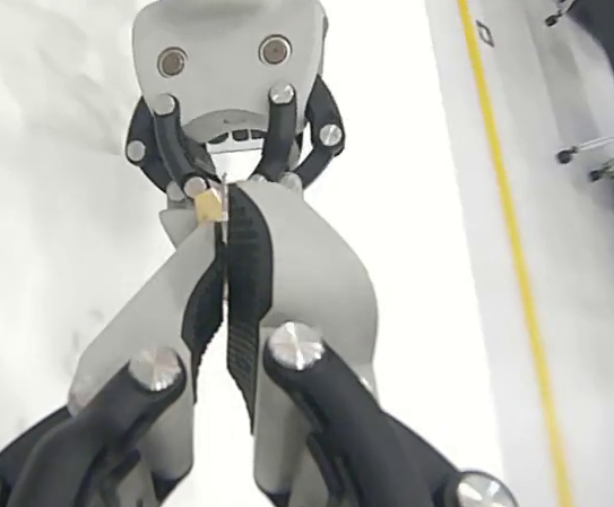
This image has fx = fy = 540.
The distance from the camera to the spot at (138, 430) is 0.08 meters.
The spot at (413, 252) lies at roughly 0.48 meters from the camera.
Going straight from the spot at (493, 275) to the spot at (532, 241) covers 0.40 meters.
